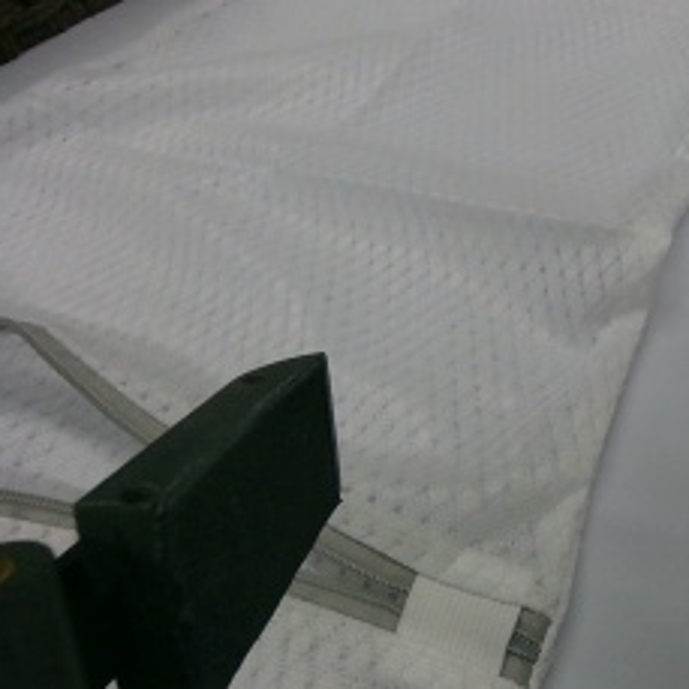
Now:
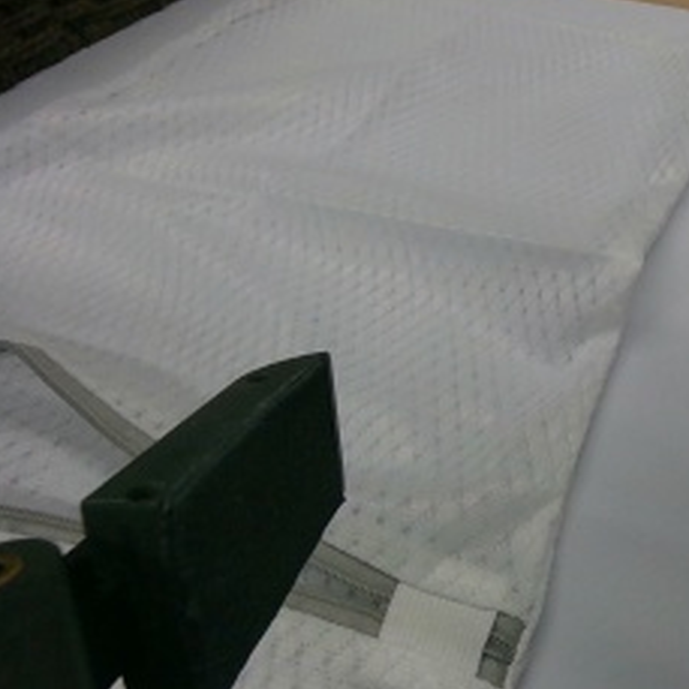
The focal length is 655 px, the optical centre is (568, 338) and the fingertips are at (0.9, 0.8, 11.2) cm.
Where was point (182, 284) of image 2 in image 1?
[190, 261]
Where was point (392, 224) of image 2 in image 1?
[407, 198]
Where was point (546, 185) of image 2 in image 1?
[567, 158]
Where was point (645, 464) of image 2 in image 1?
[674, 452]
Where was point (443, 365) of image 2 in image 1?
[462, 346]
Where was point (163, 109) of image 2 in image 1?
[170, 80]
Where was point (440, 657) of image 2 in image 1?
[462, 654]
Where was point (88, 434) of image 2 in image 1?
[92, 416]
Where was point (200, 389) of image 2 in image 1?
[209, 370]
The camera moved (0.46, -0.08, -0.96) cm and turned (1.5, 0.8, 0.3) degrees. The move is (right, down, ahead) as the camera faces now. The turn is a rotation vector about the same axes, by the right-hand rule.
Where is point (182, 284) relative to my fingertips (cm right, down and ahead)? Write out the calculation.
Match in image 1: (190, 261)
Lens distortion: small
With the camera's turn undone = (190, 261) rotated by (-1.5, -0.8, -0.3) degrees = (178, 280)
Shift in x = 178 - 182 = -4 px, too small to triangulate
Estimated depth ~ 21.8 cm
Right of the camera ~ -13.0 cm
Down from the camera ~ -1.8 cm
From the fingertips = (right, down, depth) - fingertips = (-13.0, -1.8, 21.8) - (0.9, 0.8, 11.2) = (-13.9, -2.6, 10.6) cm
Would the fingertips close on that exact spot? no
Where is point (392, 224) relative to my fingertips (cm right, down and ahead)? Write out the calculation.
Match in image 1: (407, 198)
Lens distortion: small
With the camera's turn undone = (407, 198) rotated by (-1.5, -0.8, -0.3) degrees = (397, 216)
Shift in y = 216 - 224 = -8 px, too small to triangulate
Estimated depth ~ 24.0 cm
Right of the camera = (x - centre x) * depth / focal length = (392 - 568) * 24.0 / 655 = -6.4 cm
Down from the camera = (y - centre y) * depth / focal length = (224 - 338) * 24.0 / 655 = -4.2 cm
From the fingertips = (right, down, depth) - fingertips = (-6.4, -4.2, 24.0) - (0.9, 0.8, 11.2) = (-7.3, -5.0, 12.8) cm
Would the fingertips close on that exact spot? no
